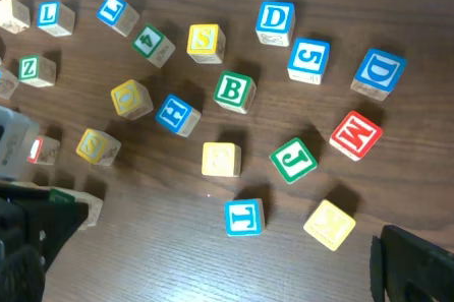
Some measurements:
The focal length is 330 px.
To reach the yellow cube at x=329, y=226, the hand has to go right.
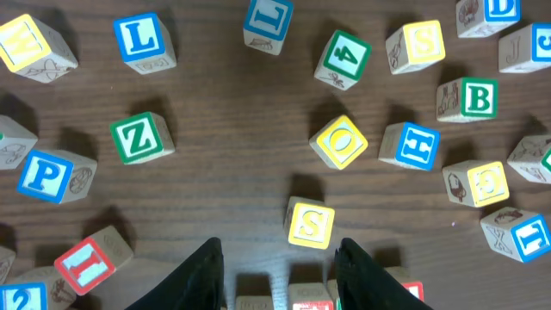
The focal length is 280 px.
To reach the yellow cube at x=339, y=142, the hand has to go right.
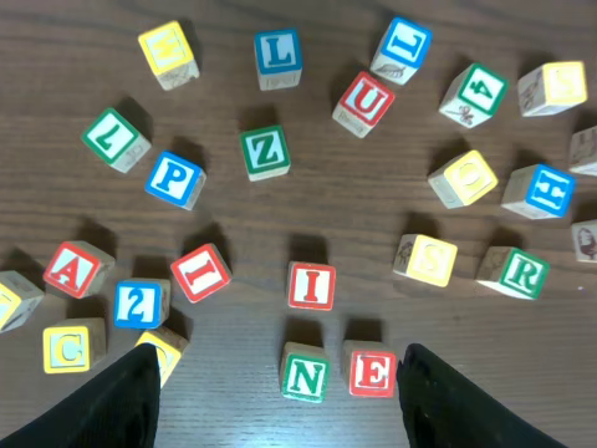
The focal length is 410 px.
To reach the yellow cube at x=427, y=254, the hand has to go right.
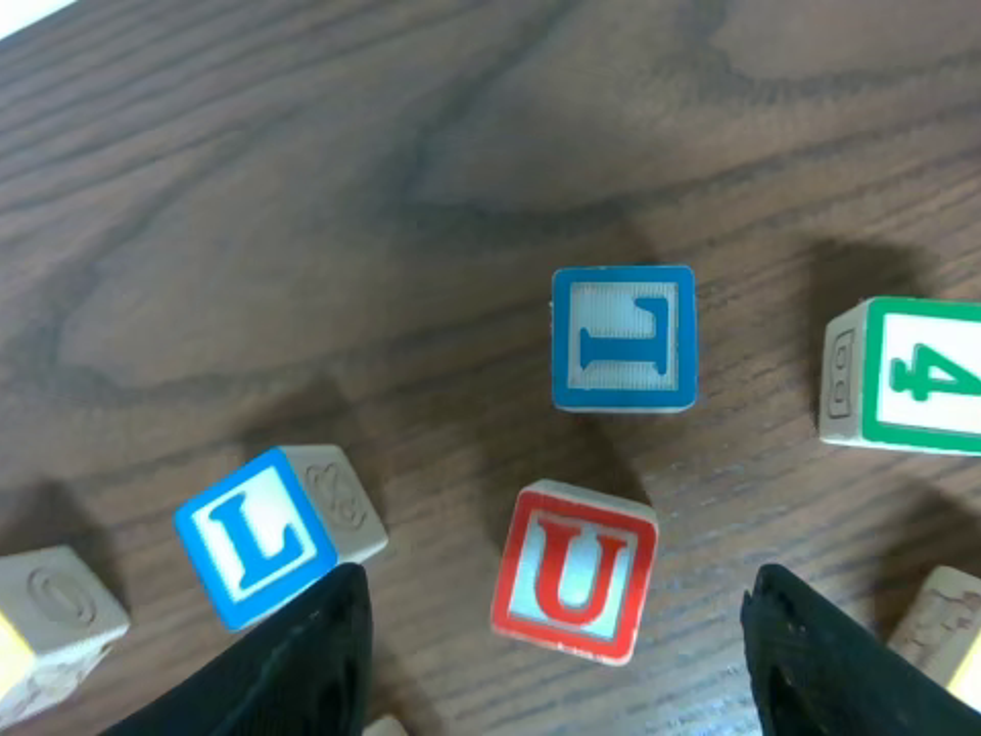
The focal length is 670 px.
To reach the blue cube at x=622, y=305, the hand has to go right.
